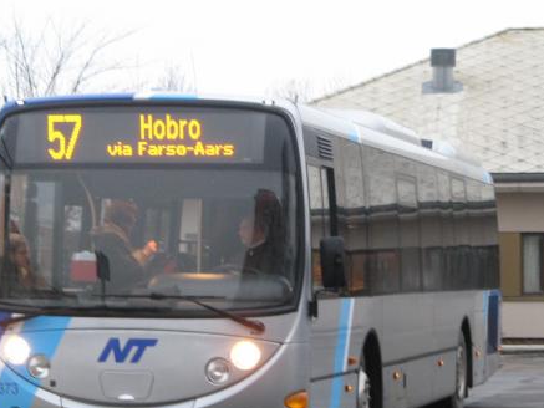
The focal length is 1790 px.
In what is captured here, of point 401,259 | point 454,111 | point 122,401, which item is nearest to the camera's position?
point 122,401

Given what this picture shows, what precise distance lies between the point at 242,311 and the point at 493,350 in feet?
34.7

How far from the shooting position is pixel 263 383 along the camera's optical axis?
1246cm

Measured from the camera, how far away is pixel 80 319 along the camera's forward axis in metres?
12.6

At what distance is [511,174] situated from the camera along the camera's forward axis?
39927 millimetres

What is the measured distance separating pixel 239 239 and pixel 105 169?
1.14m

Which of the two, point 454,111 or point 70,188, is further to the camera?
point 454,111

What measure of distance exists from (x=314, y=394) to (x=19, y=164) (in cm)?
273

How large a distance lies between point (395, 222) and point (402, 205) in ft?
1.70

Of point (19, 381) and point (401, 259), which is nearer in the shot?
point (19, 381)

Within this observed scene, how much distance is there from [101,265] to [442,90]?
114ft

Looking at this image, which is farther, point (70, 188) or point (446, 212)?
point (446, 212)

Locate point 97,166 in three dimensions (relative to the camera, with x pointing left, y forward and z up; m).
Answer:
(1.26, 12.97, 0.28)

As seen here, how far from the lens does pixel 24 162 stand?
515 inches

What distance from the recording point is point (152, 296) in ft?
41.3

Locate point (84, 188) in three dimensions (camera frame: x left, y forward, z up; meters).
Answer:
(1.36, 12.89, 0.11)

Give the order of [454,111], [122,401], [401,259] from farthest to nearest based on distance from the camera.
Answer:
[454,111], [401,259], [122,401]

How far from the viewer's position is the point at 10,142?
43.1 feet

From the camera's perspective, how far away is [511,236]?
4062cm

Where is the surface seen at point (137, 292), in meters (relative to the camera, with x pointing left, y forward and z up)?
(0.95, 12.62, -0.63)

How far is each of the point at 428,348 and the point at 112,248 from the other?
570 cm

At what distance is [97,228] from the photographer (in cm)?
1280

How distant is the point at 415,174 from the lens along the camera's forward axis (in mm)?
17360
